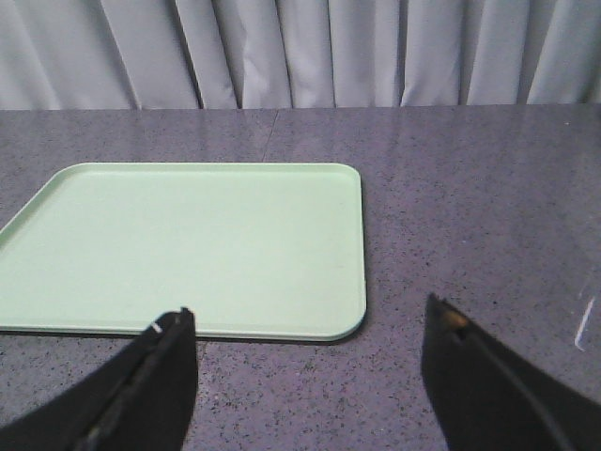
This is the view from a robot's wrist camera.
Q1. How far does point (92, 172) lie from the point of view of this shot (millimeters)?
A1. 595 mm or so.

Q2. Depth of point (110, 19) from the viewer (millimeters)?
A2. Approximately 683 mm.

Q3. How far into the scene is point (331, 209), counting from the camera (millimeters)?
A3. 507 mm, roughly.

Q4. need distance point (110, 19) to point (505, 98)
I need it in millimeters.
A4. They're about 602 mm apart.

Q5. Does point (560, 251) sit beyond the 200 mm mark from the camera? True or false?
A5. True.

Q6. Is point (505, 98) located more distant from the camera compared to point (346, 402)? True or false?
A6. True.

